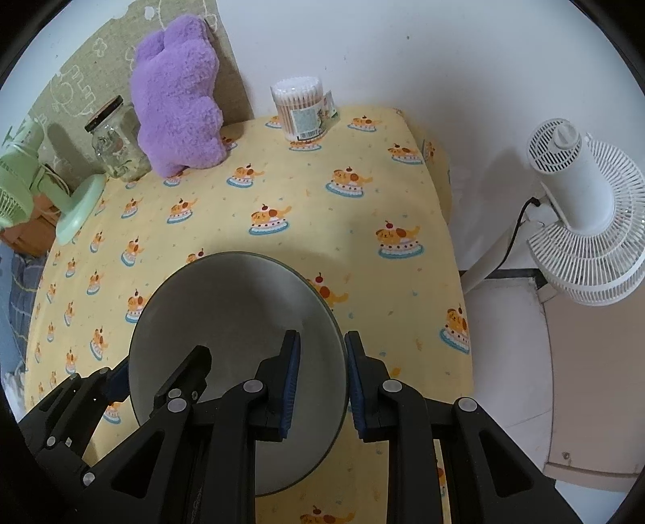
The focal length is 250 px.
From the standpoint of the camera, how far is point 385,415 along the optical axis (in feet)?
0.224

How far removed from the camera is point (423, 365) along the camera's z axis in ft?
0.510

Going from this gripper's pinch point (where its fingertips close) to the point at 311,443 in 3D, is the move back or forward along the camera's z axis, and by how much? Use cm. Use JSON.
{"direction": "back", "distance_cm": 3.2}

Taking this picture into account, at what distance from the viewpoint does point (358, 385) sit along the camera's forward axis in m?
0.081

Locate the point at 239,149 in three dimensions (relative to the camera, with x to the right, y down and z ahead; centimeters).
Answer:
(-10.4, -16.2, 27.6)

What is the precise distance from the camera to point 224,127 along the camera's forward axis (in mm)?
309

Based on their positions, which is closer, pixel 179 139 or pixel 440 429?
pixel 440 429

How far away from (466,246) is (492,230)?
3.80 inches

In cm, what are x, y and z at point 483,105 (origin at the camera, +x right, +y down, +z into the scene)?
(25.5, -26.7, 25.6)

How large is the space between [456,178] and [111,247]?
0.596 meters

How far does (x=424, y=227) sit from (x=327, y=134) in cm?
16.5

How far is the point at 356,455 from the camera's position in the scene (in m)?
0.135

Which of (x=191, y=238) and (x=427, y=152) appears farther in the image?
(x=427, y=152)

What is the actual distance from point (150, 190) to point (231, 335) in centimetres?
27.3

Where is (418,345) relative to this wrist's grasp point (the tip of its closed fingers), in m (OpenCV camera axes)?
(0.068, 0.013, 0.032)

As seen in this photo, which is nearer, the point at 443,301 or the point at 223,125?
the point at 443,301

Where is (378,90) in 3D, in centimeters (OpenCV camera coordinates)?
(8.2, -26.1, 27.2)

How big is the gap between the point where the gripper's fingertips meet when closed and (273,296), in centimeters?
3.7

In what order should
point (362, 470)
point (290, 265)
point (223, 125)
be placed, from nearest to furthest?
point (362, 470) → point (290, 265) → point (223, 125)

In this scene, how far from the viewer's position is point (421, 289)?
0.178 m

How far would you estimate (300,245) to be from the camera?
205mm

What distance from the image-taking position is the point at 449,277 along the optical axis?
0.179m

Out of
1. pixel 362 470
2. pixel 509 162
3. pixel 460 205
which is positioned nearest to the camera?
pixel 362 470

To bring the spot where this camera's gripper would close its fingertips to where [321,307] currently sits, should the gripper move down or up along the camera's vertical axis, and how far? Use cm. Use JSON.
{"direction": "up", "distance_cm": 2.2}

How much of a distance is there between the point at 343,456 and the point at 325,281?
130mm

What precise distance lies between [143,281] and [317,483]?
24.5 cm

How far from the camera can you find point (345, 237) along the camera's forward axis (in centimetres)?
20.3
